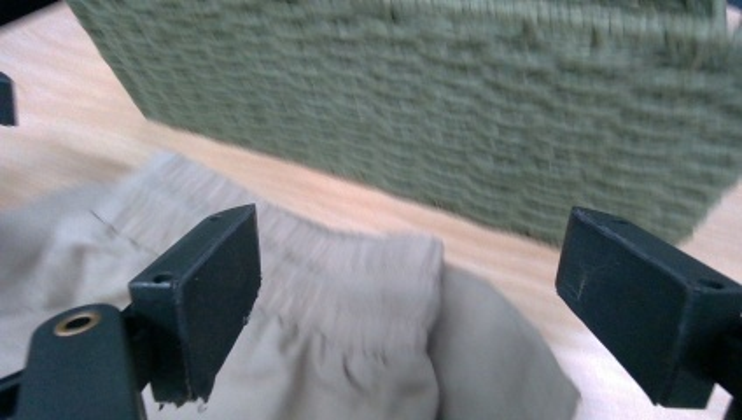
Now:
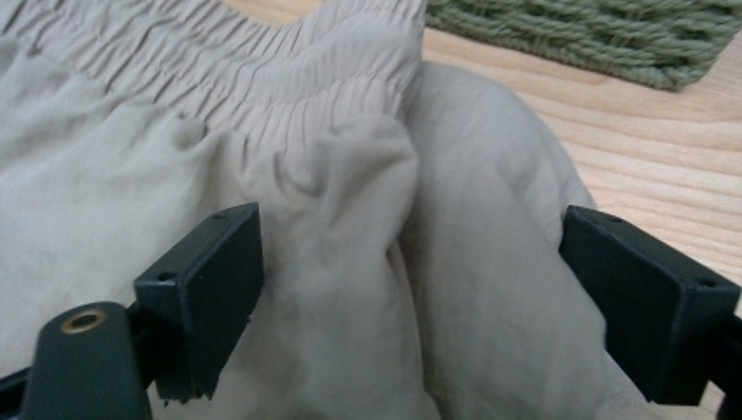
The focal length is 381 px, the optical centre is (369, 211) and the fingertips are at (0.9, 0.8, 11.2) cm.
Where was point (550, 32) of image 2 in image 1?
[541, 228]
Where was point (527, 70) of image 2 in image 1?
[526, 256]
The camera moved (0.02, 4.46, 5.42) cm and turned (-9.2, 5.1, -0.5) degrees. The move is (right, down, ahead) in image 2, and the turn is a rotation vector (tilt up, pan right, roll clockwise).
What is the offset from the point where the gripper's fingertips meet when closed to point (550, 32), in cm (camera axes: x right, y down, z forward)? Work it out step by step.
Same point in image 1: (541, 228)
Lens distortion: small
Corrected for the turn = (541, 228) rotated by (9.2, -5.1, 0.5) degrees = (503, 168)
Disparity in y = 168 - 32 = 136 px
Pixels from centre = 168 - 211 = -43 px
Depth = (focal length * move down - pixels from centre * move ahead) / disparity = (381 * 4.46 - (-43) * 5.42) / 136 = (1699.26 - (-233.06)) / 136 = 1932.32 / 136 = 14.2 cm
Right of the camera = (x - centre x) * depth / focal length = (550 - 369) * 14.2 / 381 = 6.7 cm
Down from the camera = (y - centre y) * depth / focal length = (32 - 211) * 14.2 / 381 = -6.7 cm
From the fingertips = (right, down, depth) - fingertips = (6.7, -6.7, 14.2) - (0.9, 0.8, 11.2) = (5.8, -7.5, 3.0) cm
Is that point where the fingertips would close? no
